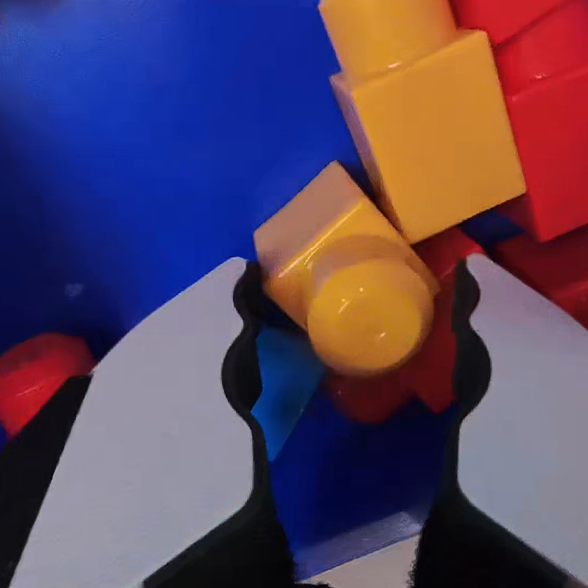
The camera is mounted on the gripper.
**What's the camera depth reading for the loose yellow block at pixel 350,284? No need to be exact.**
12 centimetres

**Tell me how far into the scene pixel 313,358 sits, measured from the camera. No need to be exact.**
15 centimetres

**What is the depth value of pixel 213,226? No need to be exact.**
16 centimetres

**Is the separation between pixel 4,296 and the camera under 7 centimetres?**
Nope

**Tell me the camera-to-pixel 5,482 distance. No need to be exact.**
8 centimetres

